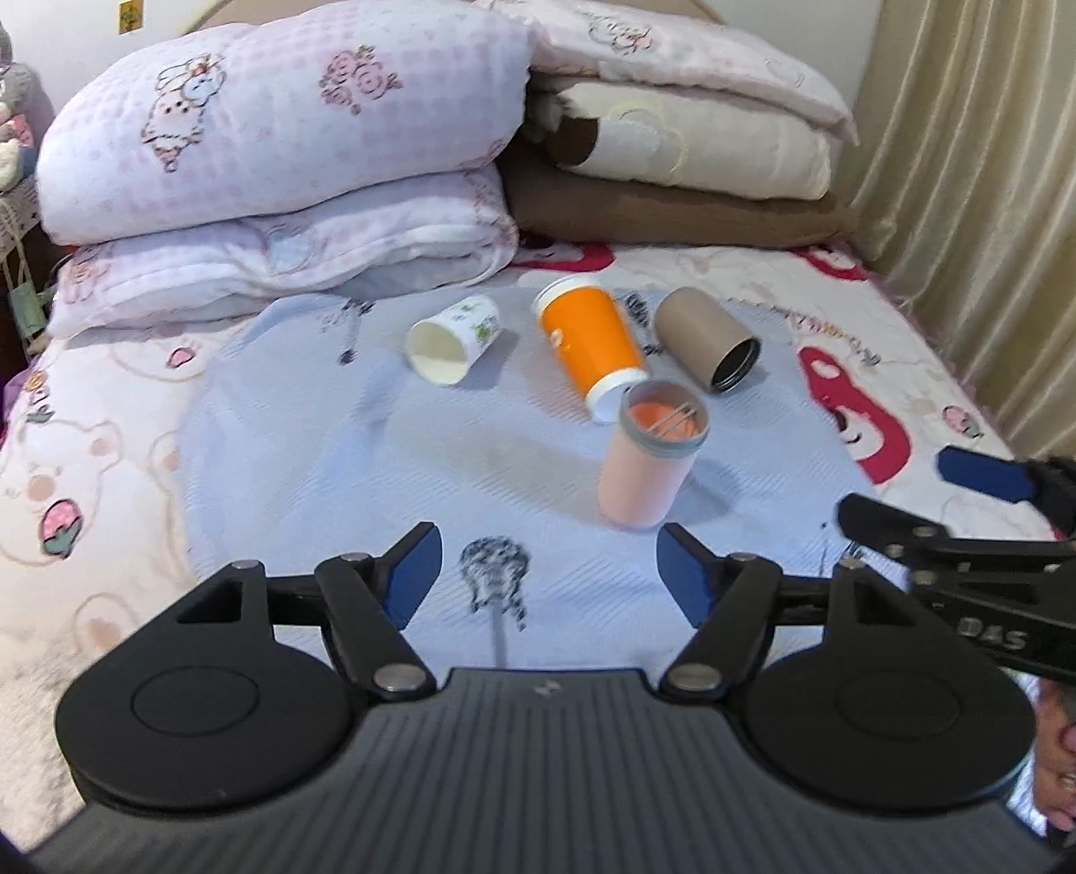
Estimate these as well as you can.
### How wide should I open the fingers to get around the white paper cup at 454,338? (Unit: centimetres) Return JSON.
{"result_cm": 5.8}

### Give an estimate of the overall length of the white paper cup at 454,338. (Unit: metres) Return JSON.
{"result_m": 0.096}

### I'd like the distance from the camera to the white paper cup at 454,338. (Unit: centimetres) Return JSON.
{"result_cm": 43.8}

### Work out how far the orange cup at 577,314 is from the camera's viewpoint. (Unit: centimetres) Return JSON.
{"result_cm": 46.4}

